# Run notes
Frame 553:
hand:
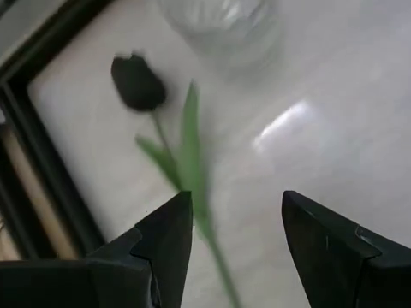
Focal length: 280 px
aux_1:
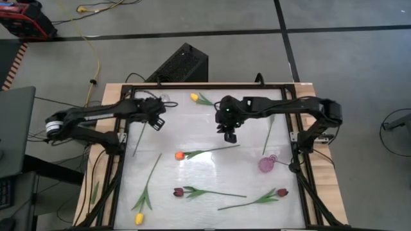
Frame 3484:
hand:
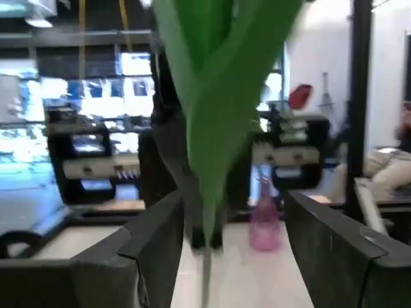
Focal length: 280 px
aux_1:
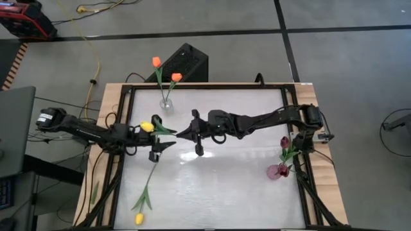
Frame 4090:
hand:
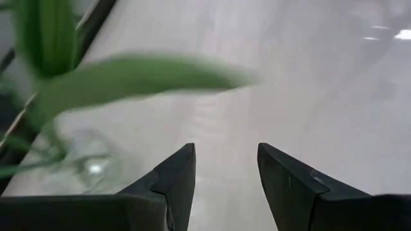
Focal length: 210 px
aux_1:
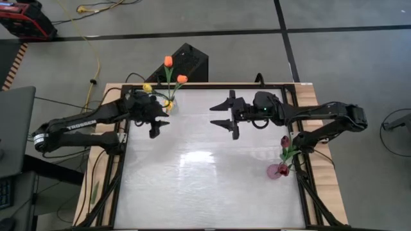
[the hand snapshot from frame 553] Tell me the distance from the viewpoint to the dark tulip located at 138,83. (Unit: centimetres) 20.1
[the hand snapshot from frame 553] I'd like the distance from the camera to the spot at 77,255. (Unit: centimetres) 23.1
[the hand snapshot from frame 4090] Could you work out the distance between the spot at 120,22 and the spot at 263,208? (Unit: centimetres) 38.1
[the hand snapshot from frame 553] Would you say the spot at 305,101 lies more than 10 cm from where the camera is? Yes
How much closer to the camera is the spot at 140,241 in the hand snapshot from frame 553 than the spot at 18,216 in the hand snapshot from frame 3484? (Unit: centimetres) 289.2
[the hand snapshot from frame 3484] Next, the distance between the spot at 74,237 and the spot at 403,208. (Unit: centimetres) 81.1
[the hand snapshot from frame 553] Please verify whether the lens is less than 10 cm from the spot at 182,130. No
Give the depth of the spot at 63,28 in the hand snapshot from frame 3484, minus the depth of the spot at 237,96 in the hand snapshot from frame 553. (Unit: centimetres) 364.4
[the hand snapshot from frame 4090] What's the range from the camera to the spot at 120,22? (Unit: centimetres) 37.5
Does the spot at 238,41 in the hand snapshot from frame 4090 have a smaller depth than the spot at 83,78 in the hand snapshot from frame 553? No
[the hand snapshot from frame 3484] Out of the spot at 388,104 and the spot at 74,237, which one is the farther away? spot at 388,104
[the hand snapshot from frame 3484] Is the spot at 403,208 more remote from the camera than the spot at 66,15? No
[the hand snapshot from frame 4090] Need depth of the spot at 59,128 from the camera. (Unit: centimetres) 28.9
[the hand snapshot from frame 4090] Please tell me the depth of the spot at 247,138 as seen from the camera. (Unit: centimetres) 27.6
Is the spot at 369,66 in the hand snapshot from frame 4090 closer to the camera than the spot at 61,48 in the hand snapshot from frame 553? No
